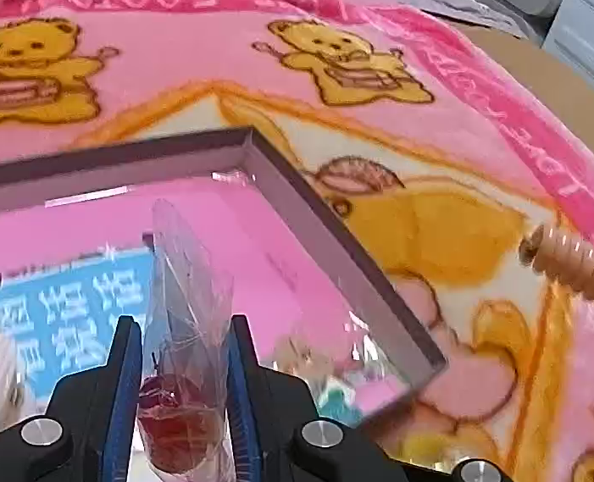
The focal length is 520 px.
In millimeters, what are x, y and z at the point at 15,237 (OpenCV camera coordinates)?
(-174, -1, 292)

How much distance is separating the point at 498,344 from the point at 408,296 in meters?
0.077

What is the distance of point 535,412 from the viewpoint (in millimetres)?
316

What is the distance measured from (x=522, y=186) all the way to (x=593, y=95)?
0.522 m

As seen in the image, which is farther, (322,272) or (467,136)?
(467,136)

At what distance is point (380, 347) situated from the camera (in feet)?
1.024

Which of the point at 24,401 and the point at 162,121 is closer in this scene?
the point at 24,401

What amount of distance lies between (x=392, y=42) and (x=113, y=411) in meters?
0.706

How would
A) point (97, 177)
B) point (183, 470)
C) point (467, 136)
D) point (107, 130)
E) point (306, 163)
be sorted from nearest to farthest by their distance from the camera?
point (183, 470)
point (97, 177)
point (107, 130)
point (306, 163)
point (467, 136)

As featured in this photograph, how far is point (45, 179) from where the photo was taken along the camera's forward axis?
0.311 m

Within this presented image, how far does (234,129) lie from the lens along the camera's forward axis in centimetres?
37.9

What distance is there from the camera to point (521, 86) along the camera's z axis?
0.719 meters

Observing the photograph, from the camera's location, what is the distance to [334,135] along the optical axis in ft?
1.565

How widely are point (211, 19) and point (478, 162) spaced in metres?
0.354

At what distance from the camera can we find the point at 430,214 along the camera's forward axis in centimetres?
43.2

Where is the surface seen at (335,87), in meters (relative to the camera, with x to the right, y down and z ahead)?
(0.045, -0.163, 0.546)

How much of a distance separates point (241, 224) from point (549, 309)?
0.258 metres

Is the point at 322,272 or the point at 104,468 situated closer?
the point at 104,468

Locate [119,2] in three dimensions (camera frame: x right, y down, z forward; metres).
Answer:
(-0.210, -0.297, 0.570)

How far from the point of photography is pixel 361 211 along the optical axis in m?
0.411

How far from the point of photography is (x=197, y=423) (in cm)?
11.5

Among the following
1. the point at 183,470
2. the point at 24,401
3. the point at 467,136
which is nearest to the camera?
the point at 183,470

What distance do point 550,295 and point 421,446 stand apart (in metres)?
0.201
